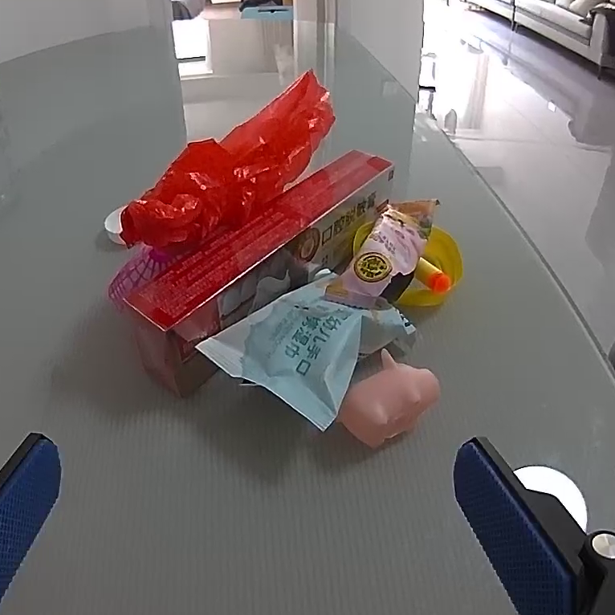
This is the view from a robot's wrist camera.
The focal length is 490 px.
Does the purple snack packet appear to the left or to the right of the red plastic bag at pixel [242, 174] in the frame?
right

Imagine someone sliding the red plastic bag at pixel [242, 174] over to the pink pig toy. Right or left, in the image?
right

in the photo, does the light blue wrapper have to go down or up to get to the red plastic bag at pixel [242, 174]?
up

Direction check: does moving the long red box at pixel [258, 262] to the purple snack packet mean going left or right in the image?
right

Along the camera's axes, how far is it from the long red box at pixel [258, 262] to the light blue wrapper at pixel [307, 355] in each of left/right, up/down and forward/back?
0.023 metres to the right / 0.047 metres down / 0.027 metres back

